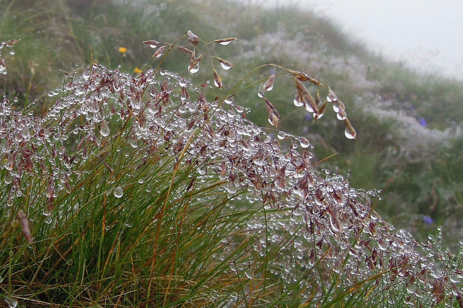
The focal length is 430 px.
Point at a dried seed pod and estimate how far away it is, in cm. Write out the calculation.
Pixel: (306, 97)
Edge pixels: (294, 78), (317, 114)
Size in the image = √((317 − 294)² + (114 − 78)²) = 43 px
Physical size ≈ 1.0 cm
Depth = focal length × physical size ÷ size in the image = 430 × 1.0 ÷ 43 = 10.0 cm
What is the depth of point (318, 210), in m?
0.129
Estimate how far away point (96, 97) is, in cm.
12.6
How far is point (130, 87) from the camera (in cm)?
12.9
